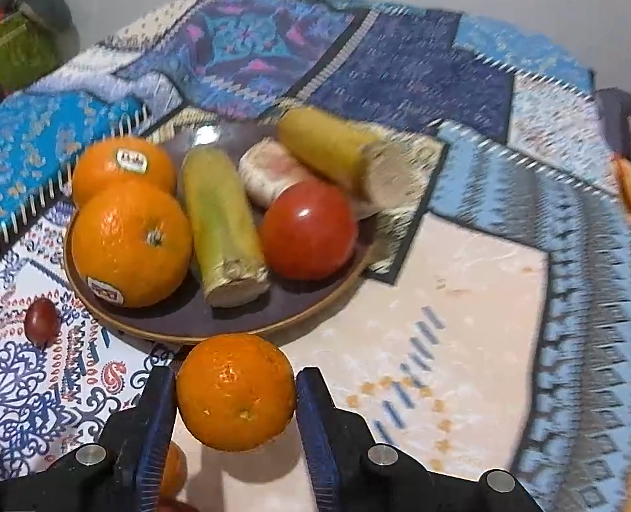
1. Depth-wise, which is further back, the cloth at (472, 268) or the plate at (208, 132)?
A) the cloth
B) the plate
B) the plate
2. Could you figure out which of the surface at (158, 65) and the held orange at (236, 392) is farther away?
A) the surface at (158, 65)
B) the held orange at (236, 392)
A) the surface at (158, 65)
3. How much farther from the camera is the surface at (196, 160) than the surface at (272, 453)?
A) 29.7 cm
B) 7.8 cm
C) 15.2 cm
B) 7.8 cm
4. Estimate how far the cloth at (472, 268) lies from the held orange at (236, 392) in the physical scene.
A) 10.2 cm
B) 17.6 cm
B) 17.6 cm
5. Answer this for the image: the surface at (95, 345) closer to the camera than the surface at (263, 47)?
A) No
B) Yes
B) Yes
